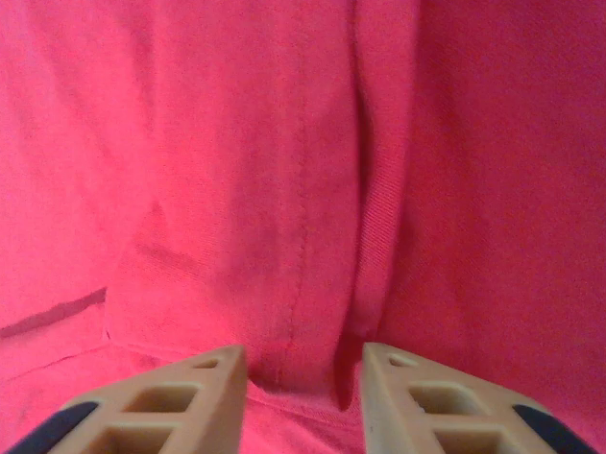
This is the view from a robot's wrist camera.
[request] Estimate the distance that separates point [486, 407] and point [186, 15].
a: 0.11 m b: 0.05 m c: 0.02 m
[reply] a
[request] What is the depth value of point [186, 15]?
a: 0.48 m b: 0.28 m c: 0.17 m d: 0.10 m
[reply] d
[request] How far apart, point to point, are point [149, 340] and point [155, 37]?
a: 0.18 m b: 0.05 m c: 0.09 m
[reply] c
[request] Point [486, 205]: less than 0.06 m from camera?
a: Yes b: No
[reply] b
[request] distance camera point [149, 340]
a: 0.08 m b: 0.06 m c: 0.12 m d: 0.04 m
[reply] c
